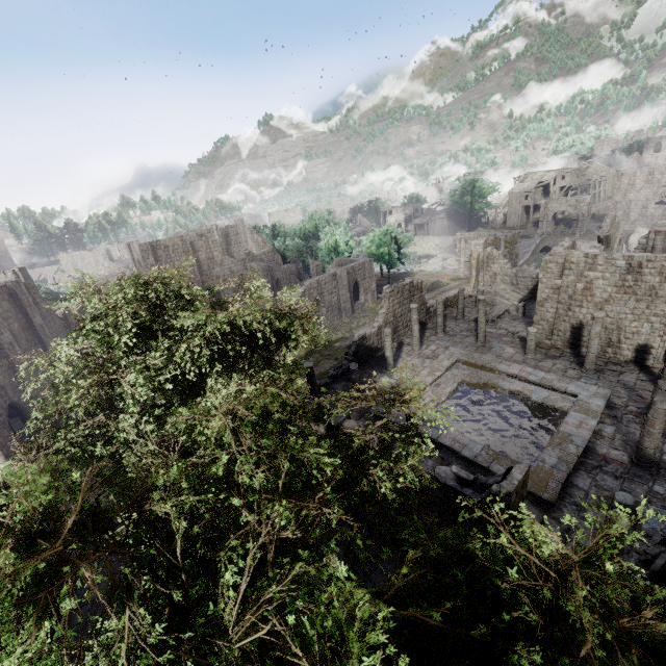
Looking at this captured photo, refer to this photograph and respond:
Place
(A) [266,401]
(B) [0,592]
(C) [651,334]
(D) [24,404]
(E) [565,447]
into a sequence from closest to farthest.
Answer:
(B) [0,592]
(A) [266,401]
(E) [565,447]
(C) [651,334]
(D) [24,404]

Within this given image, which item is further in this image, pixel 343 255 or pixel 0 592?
pixel 343 255

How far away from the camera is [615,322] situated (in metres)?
21.5

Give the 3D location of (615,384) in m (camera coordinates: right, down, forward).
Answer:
(16.70, 3.05, 19.69)

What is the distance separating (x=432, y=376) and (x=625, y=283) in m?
12.9

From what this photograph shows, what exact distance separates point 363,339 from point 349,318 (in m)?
14.9

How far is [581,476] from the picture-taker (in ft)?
47.5

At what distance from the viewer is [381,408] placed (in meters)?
20.2

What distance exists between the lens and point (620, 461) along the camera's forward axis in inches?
582

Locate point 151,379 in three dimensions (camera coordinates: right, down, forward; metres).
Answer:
(-5.69, 1.45, 10.44)

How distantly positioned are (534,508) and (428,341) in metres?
15.6

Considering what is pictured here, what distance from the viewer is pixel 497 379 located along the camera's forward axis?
22.1 metres

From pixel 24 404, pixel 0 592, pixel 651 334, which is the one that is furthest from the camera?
pixel 24 404

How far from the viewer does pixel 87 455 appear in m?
10.6

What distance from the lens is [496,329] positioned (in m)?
28.2

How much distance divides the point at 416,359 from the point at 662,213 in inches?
2259

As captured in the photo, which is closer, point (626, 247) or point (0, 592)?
point (0, 592)

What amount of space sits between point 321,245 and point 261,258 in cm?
1114

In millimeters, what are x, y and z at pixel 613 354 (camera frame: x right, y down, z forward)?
(18726, 1424, 22234)

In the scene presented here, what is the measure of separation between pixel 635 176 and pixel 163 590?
76613mm

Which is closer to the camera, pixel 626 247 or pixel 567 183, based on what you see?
pixel 626 247

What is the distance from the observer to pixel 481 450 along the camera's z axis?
1609 cm

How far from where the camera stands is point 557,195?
71.8 metres
